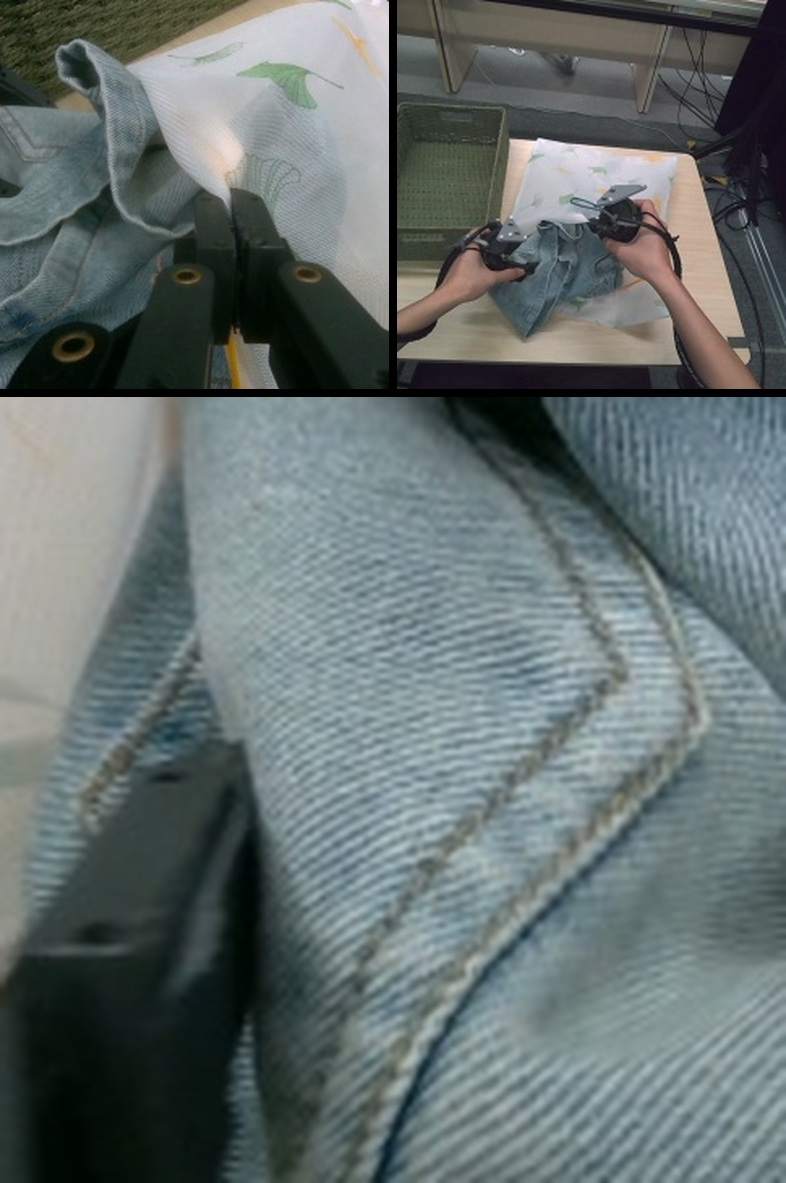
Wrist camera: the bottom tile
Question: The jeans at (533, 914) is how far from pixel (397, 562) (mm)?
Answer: 43 millimetres or so.

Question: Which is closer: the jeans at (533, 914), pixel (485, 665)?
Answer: The jeans at (533, 914) is nearer the lens.

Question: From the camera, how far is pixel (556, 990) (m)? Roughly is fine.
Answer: Roughly 0.08 metres from the viewpoint.

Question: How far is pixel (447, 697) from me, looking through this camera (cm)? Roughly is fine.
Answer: It's roughly 10 centimetres from the lens.

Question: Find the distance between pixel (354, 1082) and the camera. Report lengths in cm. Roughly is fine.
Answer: Roughly 8 centimetres from the viewpoint.

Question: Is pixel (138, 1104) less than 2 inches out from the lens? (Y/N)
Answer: N.

